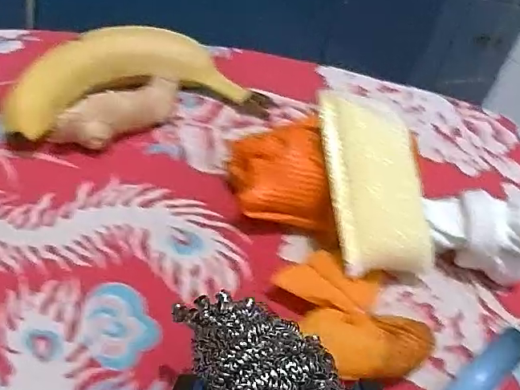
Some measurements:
To help a person at the camera spot the yellow sponge, should I tell them it's left or right of the blue handle?

Left

Which side of the yellow sponge, left or right, should a spoon go if it must sit between the yellow sponge and the blue handle in the picture?

Right

If the robot pushed the banana sideways toward the white rag, would it push to the left or right, as seen by the camera?

Right

Which way should the camera pan to push the banana out of the frame as quickly as possible: right or left?

Right

